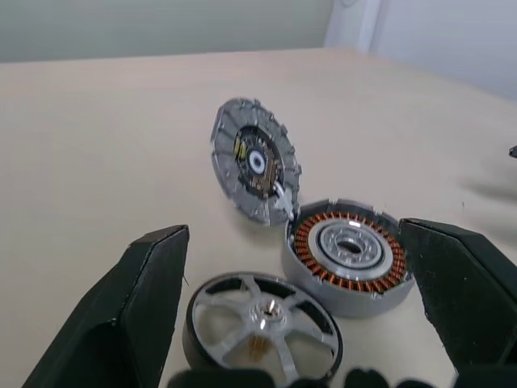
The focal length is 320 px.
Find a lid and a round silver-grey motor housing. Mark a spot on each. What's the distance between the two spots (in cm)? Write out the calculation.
Lid: at (257, 169), depth ~ 21.4 cm
Round silver-grey motor housing: at (343, 255), depth ~ 20.0 cm
Gap across the image ~ 7.7 cm
Depth gap = 21.4 - 20.0 = 1.4 cm
Straight-line distance = sqrt(gap across the image**2 + depth gap**2) = sqrt(7.7**2 + 1.4**2) = 7.8 cm
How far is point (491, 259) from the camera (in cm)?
6.8
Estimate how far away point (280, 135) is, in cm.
23.9
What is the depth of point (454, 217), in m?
0.276
